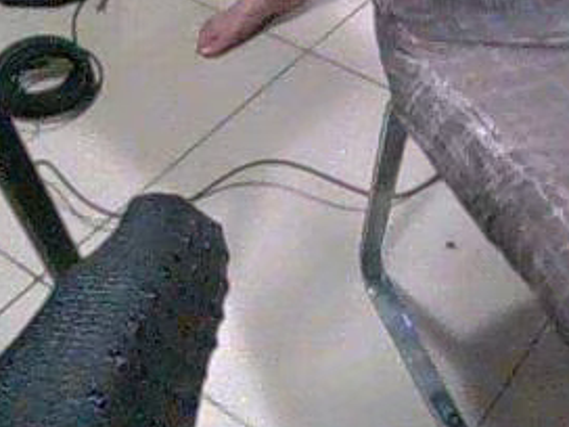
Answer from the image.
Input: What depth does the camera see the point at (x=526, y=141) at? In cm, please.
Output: about 57.9 cm
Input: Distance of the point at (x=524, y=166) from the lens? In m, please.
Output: about 0.566 m
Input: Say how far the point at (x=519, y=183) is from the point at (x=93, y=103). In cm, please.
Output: about 80.7 cm
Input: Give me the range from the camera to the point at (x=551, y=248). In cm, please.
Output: about 53.1 cm
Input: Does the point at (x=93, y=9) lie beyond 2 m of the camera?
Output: no
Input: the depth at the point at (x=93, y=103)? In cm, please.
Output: about 123.2 cm
